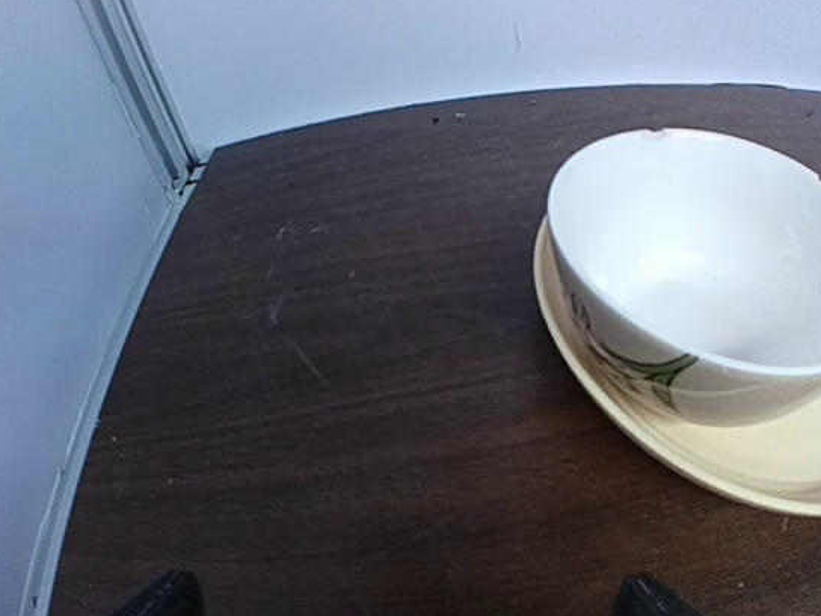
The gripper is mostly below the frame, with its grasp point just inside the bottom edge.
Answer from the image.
Q: How much space is there between your fingertips and the white bowl at (717, 266)?
A: Right now, the white bowl at (717, 266) is 17.3 cm from the gripper tips.
